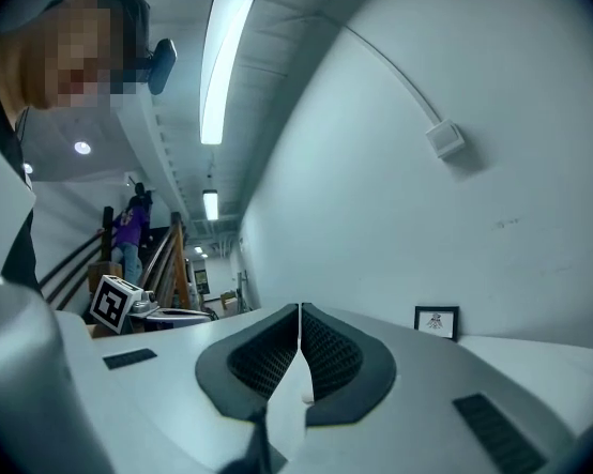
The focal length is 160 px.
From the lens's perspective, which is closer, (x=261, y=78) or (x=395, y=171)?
(x=395, y=171)

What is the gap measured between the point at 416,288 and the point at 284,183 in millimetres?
1159

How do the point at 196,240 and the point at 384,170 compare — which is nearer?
the point at 384,170

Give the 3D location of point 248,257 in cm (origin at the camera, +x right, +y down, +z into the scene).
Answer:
(-94.1, 40.8, 314.5)

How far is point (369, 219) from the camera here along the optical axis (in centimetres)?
63.1

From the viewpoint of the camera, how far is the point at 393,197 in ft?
1.709

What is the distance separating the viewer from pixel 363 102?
52.1 cm

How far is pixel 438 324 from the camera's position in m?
0.389

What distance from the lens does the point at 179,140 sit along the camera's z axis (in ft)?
4.524

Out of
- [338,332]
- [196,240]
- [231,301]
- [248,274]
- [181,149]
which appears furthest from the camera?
[231,301]

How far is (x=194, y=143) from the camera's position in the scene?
1504 mm

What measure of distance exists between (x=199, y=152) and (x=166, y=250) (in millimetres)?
1352

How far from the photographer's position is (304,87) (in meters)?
0.834

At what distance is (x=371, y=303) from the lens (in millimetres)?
671

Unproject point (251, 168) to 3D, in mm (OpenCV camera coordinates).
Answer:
(-666, -991, 2195)

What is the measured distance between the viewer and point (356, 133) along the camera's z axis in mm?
596

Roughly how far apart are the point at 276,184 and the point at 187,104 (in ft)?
3.695

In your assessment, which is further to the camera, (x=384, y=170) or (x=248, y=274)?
(x=248, y=274)

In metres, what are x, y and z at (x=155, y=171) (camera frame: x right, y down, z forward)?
(-1.618, -0.721, 1.430)

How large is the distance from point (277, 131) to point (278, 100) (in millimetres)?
299

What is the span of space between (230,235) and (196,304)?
1984mm

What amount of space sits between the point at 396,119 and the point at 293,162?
2.588ft

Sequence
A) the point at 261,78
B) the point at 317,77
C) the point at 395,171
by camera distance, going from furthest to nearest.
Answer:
the point at 261,78
the point at 317,77
the point at 395,171
